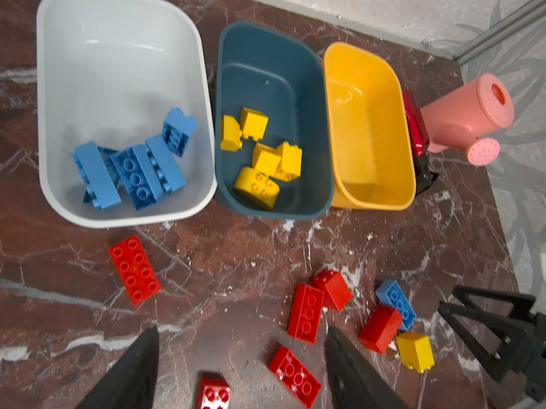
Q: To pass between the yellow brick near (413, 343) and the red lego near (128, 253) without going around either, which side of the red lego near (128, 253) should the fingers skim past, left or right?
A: right
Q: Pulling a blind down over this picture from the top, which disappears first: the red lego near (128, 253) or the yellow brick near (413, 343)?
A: the red lego
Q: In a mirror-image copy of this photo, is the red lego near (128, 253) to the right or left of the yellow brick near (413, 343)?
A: right
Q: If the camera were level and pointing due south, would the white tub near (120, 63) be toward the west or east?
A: east
